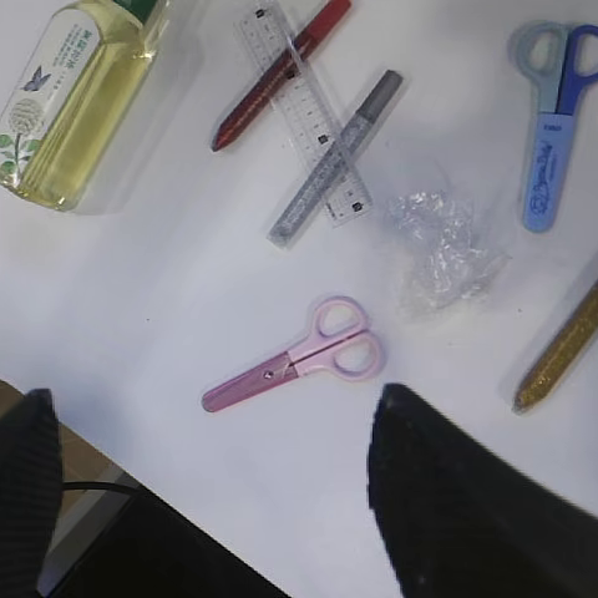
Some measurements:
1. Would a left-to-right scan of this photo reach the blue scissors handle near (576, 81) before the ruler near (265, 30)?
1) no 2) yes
1) no
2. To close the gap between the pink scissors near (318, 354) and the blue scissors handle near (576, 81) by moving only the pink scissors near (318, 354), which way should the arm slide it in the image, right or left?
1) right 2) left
1) right
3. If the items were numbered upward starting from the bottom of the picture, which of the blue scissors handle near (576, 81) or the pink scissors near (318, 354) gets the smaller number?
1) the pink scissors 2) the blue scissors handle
1) the pink scissors
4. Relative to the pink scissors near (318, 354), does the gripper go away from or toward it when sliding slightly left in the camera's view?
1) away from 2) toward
1) away from
